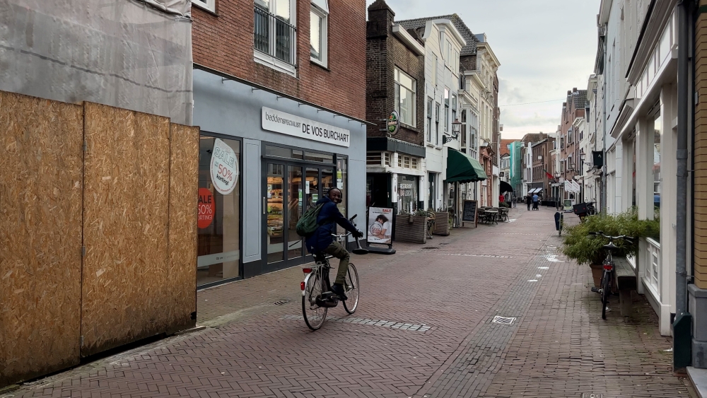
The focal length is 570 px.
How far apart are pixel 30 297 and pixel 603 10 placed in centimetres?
1840

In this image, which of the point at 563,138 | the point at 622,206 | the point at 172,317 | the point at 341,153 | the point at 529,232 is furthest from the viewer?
the point at 563,138

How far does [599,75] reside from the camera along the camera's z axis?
24922 mm

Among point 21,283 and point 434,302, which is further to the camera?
point 434,302

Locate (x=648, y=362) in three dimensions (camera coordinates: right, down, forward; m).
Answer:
(2.87, 1.59, 5.59)

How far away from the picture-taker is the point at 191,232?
6703 millimetres

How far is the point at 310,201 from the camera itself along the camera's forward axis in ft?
43.6

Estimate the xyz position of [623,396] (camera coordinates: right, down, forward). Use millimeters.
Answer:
(2199, 1614, 4684)

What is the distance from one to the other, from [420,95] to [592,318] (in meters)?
15.8

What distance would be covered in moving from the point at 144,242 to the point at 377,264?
784 cm

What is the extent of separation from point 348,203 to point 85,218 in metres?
10.3

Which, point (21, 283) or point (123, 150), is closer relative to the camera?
point (21, 283)

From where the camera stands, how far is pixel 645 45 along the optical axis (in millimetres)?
7312

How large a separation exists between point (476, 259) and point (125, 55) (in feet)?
33.7

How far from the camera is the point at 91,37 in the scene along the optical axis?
5.86m

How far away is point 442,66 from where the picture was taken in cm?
2573

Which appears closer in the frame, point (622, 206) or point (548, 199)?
point (622, 206)

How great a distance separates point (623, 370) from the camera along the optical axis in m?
5.38

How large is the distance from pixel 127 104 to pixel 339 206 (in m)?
9.26

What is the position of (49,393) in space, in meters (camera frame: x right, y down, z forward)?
(-2.44, 1.56, 4.62)

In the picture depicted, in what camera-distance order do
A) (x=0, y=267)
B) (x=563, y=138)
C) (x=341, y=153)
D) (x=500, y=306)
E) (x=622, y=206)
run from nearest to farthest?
(x=0, y=267) < (x=500, y=306) < (x=622, y=206) < (x=341, y=153) < (x=563, y=138)

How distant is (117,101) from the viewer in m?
6.18

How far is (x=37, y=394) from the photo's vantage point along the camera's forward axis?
4574 millimetres
